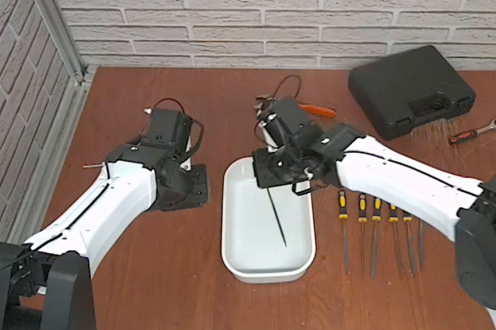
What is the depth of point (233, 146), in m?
1.086
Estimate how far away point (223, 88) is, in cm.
121.1
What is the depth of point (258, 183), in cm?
81.1
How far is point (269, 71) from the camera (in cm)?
123.4
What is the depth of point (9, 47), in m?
0.977
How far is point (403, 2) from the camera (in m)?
1.122
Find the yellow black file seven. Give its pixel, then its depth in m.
(342, 199), 0.993 m
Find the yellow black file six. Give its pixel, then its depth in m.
(362, 211), 0.983 m
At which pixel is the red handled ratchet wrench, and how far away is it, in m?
(465, 136), 1.098 m
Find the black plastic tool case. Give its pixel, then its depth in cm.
(400, 93), 112.7 cm
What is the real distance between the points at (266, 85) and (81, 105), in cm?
43.9
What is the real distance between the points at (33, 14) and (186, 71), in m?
0.350
